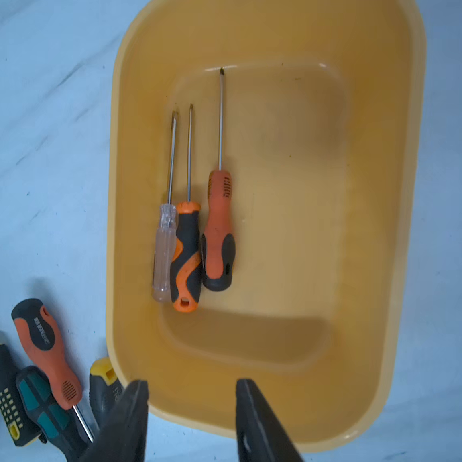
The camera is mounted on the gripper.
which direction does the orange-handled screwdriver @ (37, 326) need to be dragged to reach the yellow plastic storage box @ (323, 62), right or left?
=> right
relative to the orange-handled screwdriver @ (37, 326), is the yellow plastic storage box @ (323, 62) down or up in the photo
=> up
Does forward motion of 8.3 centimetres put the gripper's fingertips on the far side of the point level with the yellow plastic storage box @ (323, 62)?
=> No.
